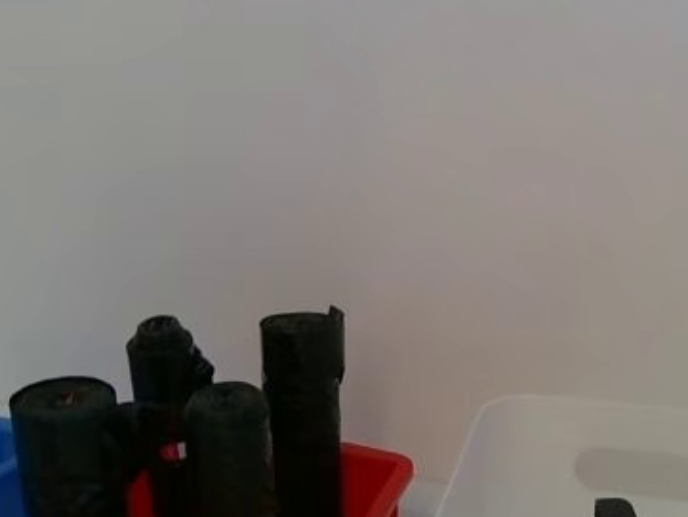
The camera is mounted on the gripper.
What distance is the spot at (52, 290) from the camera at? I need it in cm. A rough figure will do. about 66 cm
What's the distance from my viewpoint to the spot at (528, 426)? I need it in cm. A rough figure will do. about 44 cm
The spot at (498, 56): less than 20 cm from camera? no
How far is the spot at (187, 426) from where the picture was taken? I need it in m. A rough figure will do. about 0.34 m
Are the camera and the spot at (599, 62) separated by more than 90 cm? no
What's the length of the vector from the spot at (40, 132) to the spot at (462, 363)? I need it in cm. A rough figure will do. about 38 cm
